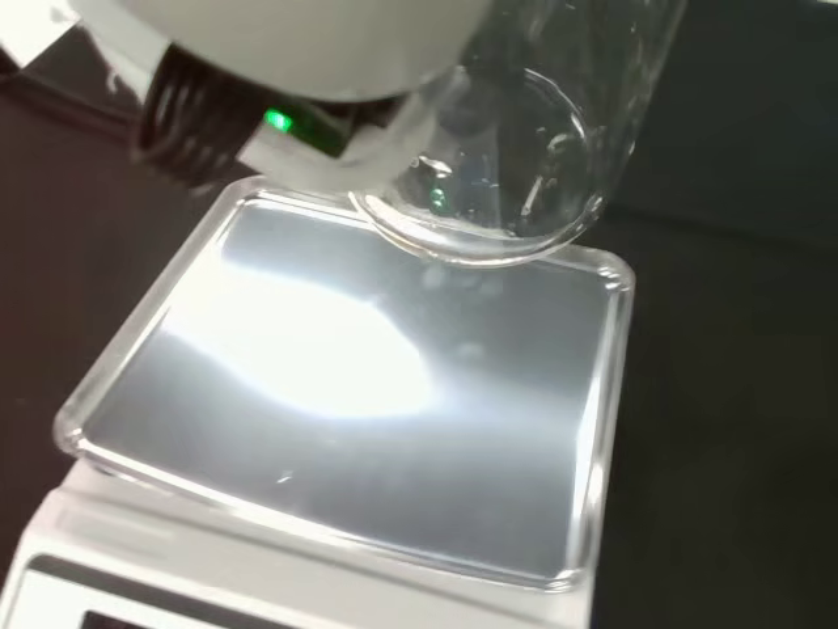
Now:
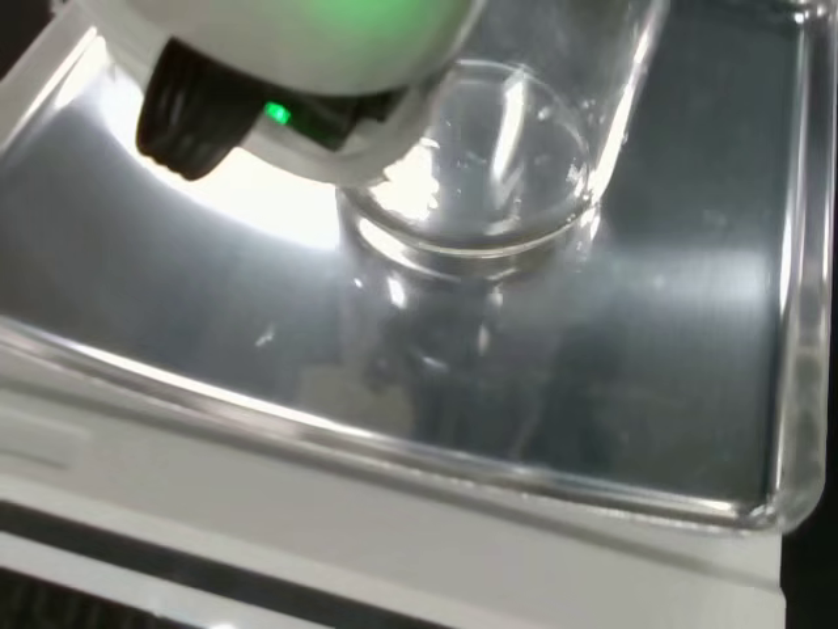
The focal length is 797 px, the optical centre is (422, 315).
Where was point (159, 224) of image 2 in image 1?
[221, 407]
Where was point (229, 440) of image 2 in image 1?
[257, 541]
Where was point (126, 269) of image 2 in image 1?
[201, 435]
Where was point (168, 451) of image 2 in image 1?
[220, 547]
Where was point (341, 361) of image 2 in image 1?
[328, 492]
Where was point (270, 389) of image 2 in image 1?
[285, 509]
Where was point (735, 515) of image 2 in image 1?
[548, 584]
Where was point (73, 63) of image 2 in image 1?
[169, 305]
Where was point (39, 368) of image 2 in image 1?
[142, 495]
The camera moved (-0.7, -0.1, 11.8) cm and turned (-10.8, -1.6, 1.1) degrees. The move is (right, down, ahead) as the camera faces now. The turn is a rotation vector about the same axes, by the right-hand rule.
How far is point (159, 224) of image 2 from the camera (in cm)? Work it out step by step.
Match in image 1: (221, 407)
Lens distortion: small
Without the rotation = (221, 407) rotated by (10.8, 1.6, -1.1) degrees = (246, 260)
Shift in x = 246 - 159 = 87 px
Pixels from centre = 246 - 422 = -176 px
Depth = (focal length * move right - pixels from centre * move ahead) / shift = (797 * (-0.7) - (-176) * 11.8) / 87 = (-557.9 - (-2076.8)) / 87 = 1518.9 / 87 = 17.5 cm
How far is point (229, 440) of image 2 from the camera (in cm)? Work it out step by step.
Match in image 1: (257, 541)
Lens distortion: small
Without the rotation = (257, 541) rotated by (10.8, 1.6, -1.1) degrees = (288, 387)
Shift in x = 288 - 229 = 59 px
Pixels from centre = 288 - 422 = -134 px
Depth = (focal length * move right - pixels from centre * move ahead) / shift = (797 * (-0.7) - (-134) * 11.8) / 59 = (-557.9 - (-1581.2)) / 59 = 1023.3 / 59 = 17.3 cm
